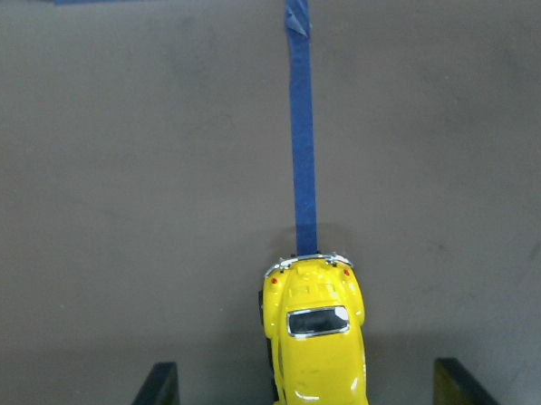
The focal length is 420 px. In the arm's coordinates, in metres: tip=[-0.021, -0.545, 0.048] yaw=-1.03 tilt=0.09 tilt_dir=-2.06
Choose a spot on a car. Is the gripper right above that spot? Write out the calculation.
Car: at (311, 298)
Where the gripper would land: (298, 350)
Error right in the image ≈ 0.007 m
Error up in the image ≈ 0.019 m
Image right, in the arm's axes = (cos(yaw), sin(yaw)) = (cos(-1.03), sin(-1.03)) = (0.515, -0.857)
Image up, in the arm's axes = (-sin(yaw), cos(yaw)) = (0.857, 0.515)
Move = error right × image right + error up × image up = 0.007 × (0.515, -0.857) + 0.019 × (0.857, 0.515) = (0.020, 0.004) m
New position = tip + move = (-0.021, -0.545) + (0.020, 0.004) = (-0.001, -0.541) m
Length of the move = √(0.020² + 0.004²) = 0.02040 m
Lined up (within 0.02 m)? 0.02040 ≥ 0.02, so no
